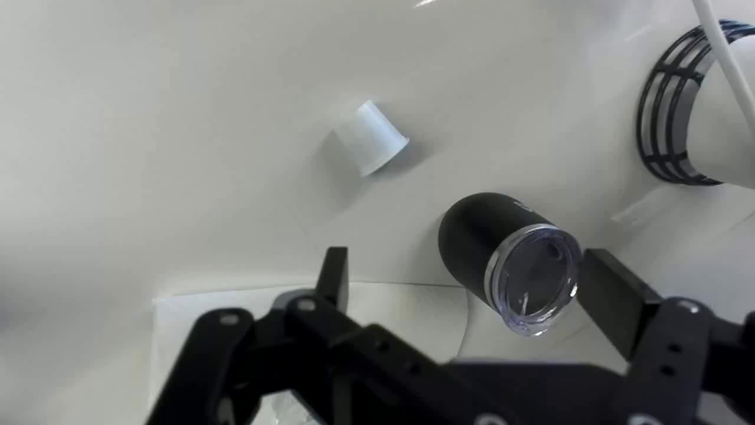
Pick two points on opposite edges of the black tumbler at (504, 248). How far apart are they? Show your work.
Real size ~ 12.9 cm
Edges: (454, 204), (567, 304)
Size in the image = sqrt((567 - 454)**2 + (304 - 204)**2) = 151 px
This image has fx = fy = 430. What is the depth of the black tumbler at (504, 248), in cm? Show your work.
Distance = focal length * real size / size in the image = 430 * 12.9 / 151 = 36.7 cm
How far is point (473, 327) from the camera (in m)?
0.470
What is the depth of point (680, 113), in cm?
41.5
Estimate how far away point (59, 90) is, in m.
0.301
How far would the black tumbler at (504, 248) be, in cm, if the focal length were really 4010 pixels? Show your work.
Distance = focal length * real size / size in the image = 4010 * 12.9 / 151 = 342.6 cm
